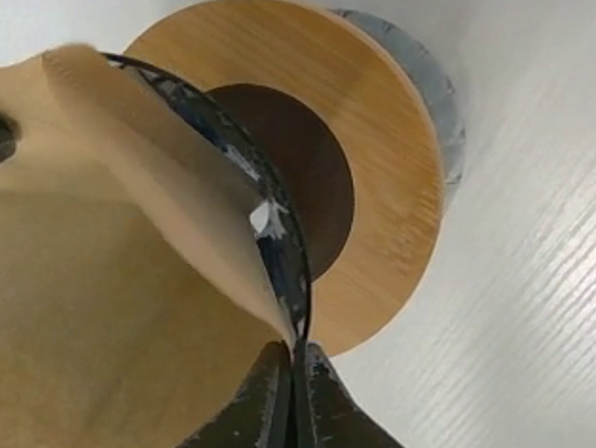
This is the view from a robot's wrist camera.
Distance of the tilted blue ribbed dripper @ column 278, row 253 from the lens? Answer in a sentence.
Measured from the camera, the tilted blue ribbed dripper @ column 278, row 253 is 0.153 metres away.
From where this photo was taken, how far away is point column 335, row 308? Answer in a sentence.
Point column 335, row 308 lies at roughly 0.247 metres from the camera.
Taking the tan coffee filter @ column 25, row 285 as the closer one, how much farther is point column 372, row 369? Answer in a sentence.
Point column 372, row 369 is more remote from the camera than the tan coffee filter @ column 25, row 285 by 0.184 metres.
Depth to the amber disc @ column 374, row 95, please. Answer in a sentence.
The amber disc @ column 374, row 95 is at a depth of 0.224 metres.
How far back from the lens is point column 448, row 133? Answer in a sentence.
The camera is separated from point column 448, row 133 by 0.325 metres.
